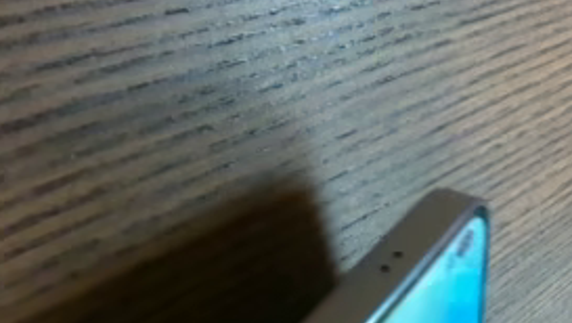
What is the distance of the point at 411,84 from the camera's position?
11.0 cm

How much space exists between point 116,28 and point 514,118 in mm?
83

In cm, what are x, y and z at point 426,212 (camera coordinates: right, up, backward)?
(1.9, -0.7, -9.0)

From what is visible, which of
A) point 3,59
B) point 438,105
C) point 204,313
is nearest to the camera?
point 3,59

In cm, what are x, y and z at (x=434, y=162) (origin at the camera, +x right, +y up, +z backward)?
(2.6, 0.0, -11.8)

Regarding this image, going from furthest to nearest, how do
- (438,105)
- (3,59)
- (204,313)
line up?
(438,105), (204,313), (3,59)

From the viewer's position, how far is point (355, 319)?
76 millimetres

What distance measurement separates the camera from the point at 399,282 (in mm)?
80

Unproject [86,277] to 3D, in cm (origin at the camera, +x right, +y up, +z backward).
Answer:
(-2.2, -1.3, -8.1)

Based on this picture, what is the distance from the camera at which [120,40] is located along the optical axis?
7.8cm

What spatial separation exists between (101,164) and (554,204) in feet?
0.365

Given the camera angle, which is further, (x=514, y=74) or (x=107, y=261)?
(x=514, y=74)

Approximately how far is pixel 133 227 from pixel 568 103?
0.341 ft

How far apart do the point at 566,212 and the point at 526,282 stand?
2.1 centimetres

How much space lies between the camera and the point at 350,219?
0.107 meters

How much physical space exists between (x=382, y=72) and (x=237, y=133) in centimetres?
2.7

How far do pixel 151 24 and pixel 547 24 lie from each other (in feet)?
0.279

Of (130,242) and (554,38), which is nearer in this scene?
(130,242)

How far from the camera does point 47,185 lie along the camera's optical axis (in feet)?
0.249

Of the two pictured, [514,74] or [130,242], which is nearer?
[130,242]

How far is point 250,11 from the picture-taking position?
0.087 m

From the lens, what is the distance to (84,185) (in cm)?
7.8

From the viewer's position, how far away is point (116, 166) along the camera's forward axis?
80 millimetres
